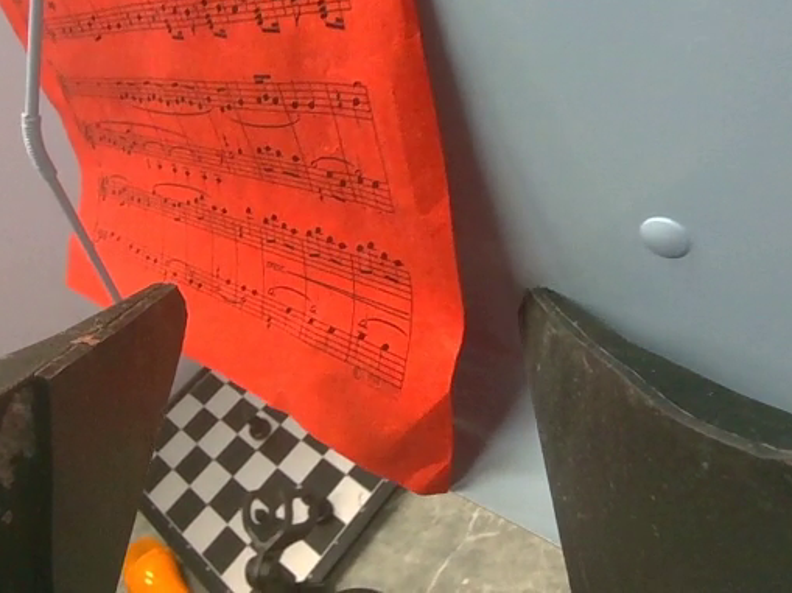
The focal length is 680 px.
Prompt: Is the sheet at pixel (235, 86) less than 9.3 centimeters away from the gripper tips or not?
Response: Yes.

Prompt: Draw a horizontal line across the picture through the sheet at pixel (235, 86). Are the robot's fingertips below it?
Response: Yes.

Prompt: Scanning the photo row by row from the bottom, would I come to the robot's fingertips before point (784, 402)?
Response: No.

